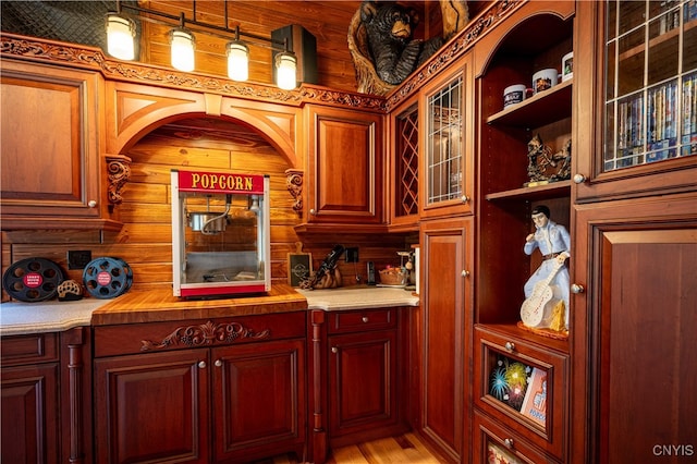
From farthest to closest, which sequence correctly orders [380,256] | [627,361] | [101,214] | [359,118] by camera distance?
[380,256] → [359,118] → [101,214] → [627,361]

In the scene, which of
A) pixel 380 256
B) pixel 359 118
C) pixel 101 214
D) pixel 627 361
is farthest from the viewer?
pixel 380 256

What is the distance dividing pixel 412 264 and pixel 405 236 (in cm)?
35

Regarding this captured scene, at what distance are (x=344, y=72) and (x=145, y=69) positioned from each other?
134cm

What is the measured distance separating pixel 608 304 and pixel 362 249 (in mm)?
1617

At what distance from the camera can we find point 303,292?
203 cm

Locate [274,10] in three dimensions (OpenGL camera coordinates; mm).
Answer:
(-522, 1575, -2252)

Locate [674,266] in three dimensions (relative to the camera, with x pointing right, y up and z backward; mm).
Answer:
(844, -89, -820)

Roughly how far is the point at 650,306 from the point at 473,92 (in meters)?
1.04

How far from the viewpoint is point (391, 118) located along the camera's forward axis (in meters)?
2.11

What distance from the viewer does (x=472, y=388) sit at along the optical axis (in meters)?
1.45

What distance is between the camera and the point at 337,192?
2.02 meters

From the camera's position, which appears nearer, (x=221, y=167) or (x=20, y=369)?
(x=20, y=369)

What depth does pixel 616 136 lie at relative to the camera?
3.13 feet

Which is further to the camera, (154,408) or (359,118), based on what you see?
(359,118)

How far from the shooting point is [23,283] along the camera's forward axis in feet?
5.61

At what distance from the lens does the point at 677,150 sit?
828mm

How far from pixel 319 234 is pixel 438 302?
1.00 m

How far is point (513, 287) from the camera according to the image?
148cm

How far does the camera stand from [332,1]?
2.38 meters

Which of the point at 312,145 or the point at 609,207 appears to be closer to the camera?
the point at 609,207

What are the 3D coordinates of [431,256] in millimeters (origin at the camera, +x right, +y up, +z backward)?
(454, -133, -1726)

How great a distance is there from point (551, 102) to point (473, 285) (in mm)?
811
